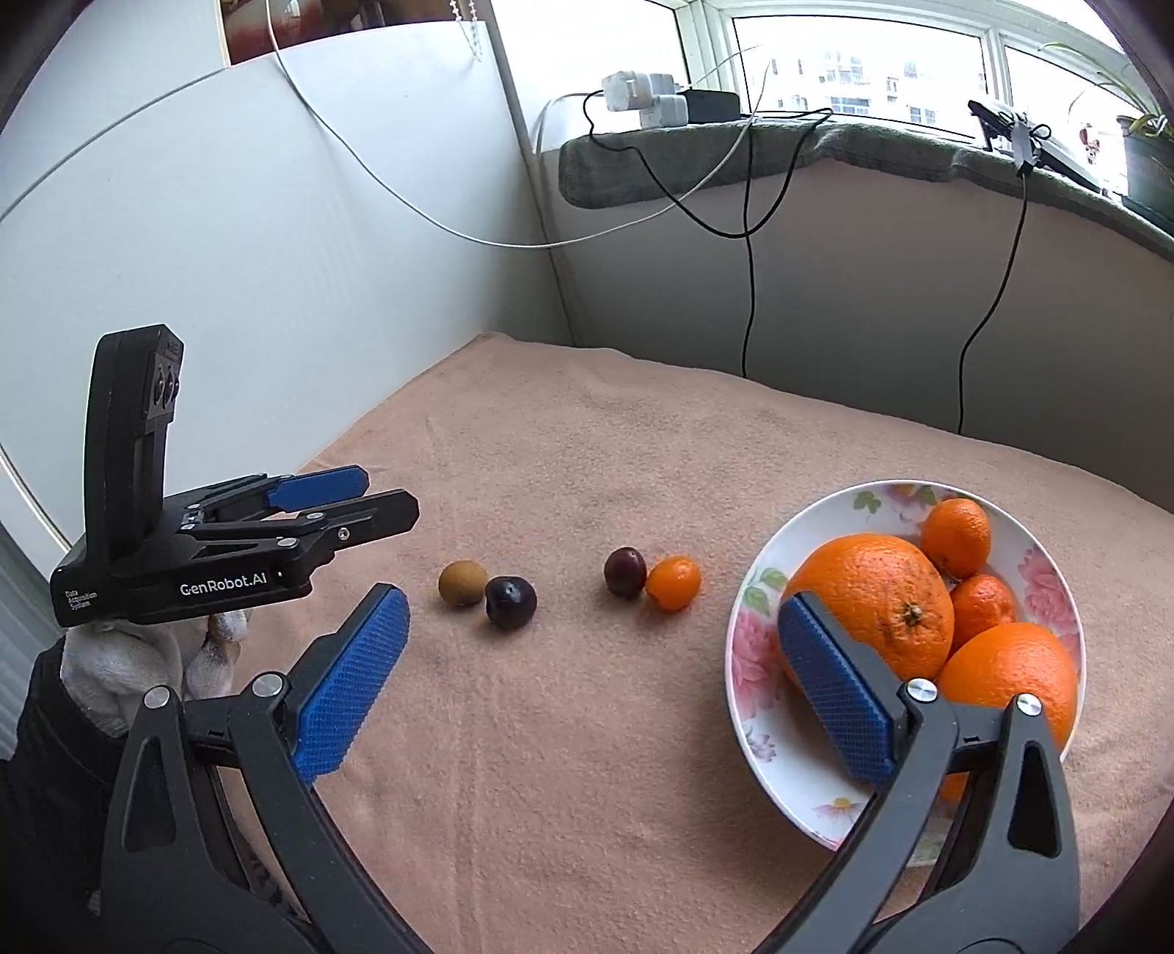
Question: How much distance lies between the peach cloth at [552, 787] and the small orange at [674, 581], point to point? In centimetres, please. Just the number.
Answer: 10.7

Question: What is the depth value of the peach cloth at [552, 787]? In centimetres, please. Just the number.
Answer: 15.0

Question: How wide is the small orange at [674, 581], so I know how far to open the claw? In centimetres, please. Just the number.
Answer: 2.6

